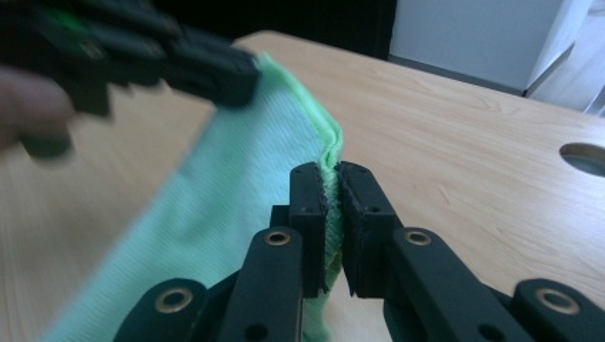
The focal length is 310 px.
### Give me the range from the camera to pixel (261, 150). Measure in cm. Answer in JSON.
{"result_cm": 13.0}

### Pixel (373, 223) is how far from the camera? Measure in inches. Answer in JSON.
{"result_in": 2.9}

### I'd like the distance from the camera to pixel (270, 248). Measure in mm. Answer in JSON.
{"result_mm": 65}

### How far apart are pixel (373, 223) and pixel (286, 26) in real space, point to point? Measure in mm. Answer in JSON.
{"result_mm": 1573}

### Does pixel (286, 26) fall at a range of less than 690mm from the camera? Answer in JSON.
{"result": false}

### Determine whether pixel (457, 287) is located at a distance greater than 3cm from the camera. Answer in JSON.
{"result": true}

